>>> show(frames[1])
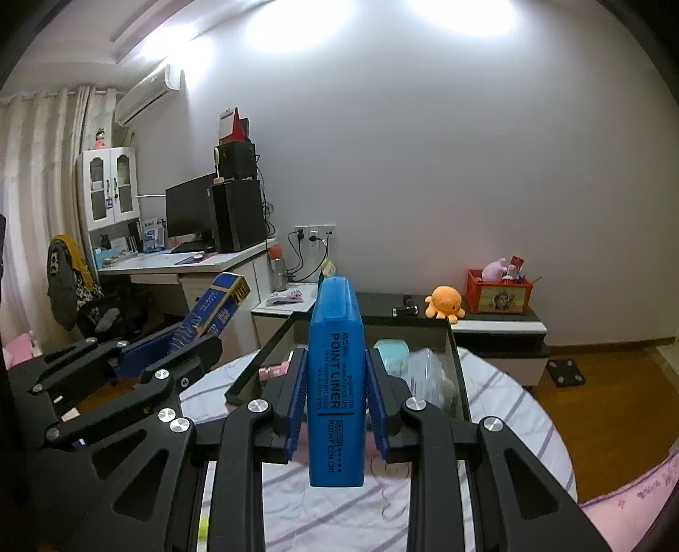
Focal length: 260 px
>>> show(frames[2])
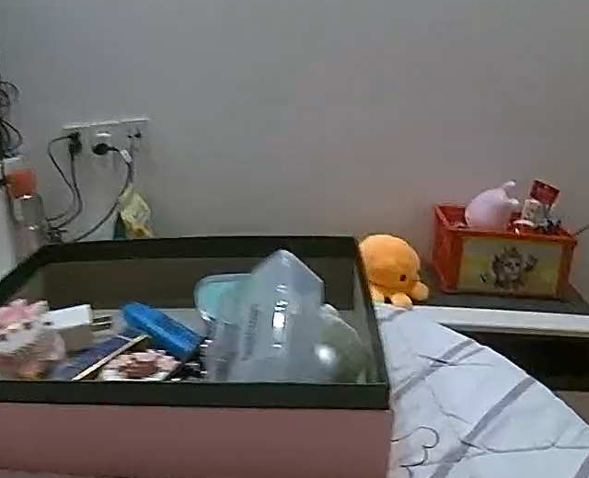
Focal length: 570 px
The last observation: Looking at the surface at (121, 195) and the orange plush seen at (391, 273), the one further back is the surface at (121, 195).
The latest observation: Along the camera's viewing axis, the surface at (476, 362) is 37 centimeters out.
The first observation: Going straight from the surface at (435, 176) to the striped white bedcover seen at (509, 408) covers 119 centimeters.
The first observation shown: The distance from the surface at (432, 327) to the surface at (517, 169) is 121 centimeters.
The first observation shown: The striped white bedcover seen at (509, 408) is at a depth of 26 centimeters.
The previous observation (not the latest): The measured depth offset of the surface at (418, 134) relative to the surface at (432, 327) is 69 centimeters.
